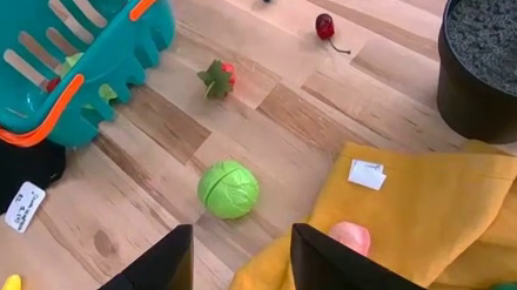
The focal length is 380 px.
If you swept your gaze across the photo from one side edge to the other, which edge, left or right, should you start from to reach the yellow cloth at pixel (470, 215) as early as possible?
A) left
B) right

B

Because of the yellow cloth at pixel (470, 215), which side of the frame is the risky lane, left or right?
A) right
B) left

A

